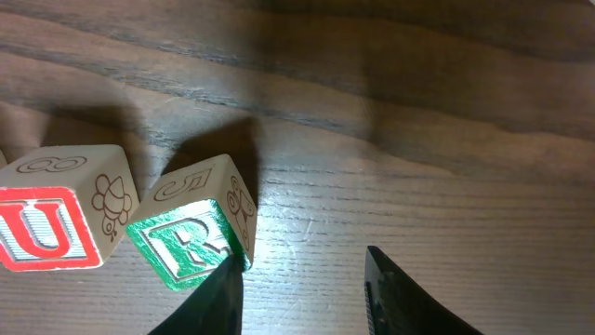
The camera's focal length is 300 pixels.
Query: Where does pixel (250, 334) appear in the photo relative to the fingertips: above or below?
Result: below
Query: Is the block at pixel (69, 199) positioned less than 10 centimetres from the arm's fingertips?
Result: yes
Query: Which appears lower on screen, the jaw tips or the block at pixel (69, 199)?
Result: the jaw tips
